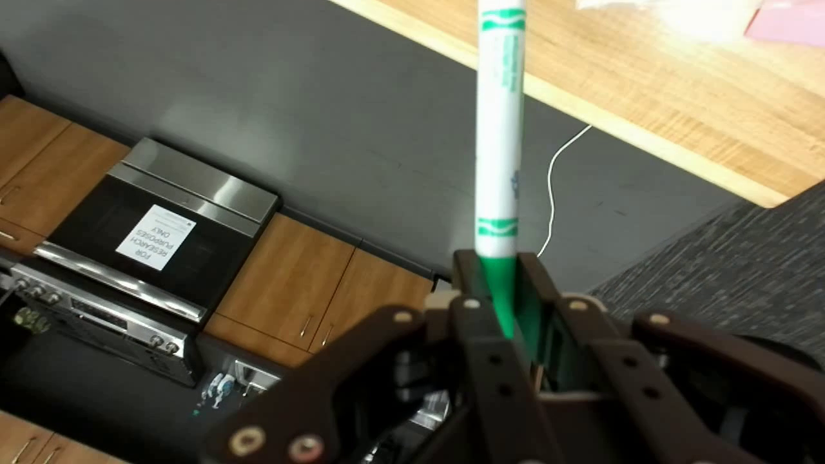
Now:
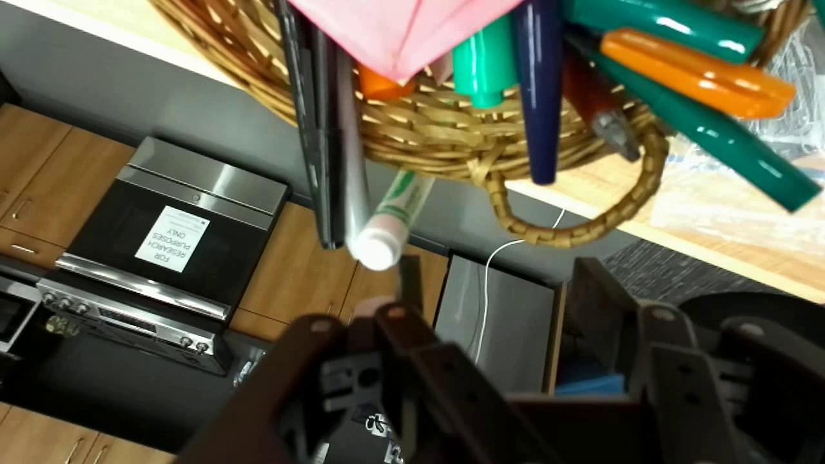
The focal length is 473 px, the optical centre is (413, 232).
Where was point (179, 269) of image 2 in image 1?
[159, 267]
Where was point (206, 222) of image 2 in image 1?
[192, 223]
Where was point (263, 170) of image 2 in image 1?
[255, 179]
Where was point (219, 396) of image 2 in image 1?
[186, 408]
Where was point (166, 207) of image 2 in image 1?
[154, 206]
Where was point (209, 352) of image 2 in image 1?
[179, 354]
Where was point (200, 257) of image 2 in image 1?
[182, 257]
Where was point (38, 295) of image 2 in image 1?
[11, 282]
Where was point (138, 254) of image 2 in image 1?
[119, 248]
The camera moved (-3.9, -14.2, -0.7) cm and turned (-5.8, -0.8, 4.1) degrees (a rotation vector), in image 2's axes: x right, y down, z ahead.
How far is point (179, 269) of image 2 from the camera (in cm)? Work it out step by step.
In image 1: (159, 267)
Lens distortion: small
Corrected for the turn = (159, 267) rotated by (5.8, 0.8, -4.1) degrees = (170, 237)
Disparity in y = 237 − 269 = -32 px
Pixels from centre = 237 − 232 = 5 px
Depth = (focal length × move down − pixels from centre × move ahead) / disparity = (473 × (-14.2) − 5 × (-0.7)) / (-32) = (-6716.6 − (-3.5)) / (-32) = -6713.1 / (-32) = 209.8 cm
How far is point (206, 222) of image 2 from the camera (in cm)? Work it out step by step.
In image 1: (192, 223)
Lens distortion: small
Corrected for the turn = (192, 223) rotated by (5.8, 0.8, -4.1) degrees = (197, 191)
Disparity in y = 191 − 222 = -31 px
Pixels from centre = 191 − 232 = -41 px
Depth = (focal length × move down − pixels from centre × move ahead) / disparity = (473 × (-14.2) − (-41) × (-0.7)) / (-31) = (-6716.6 − 28.7) / (-31) = -6745.3 / (-31) = 217.6 cm
